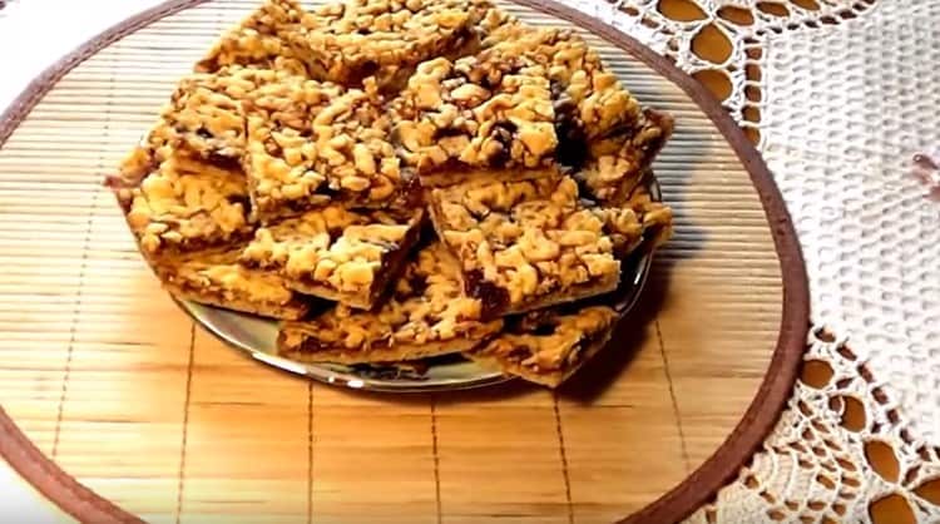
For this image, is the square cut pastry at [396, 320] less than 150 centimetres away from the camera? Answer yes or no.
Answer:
Yes.
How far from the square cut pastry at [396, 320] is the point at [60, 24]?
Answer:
About 249 millimetres.
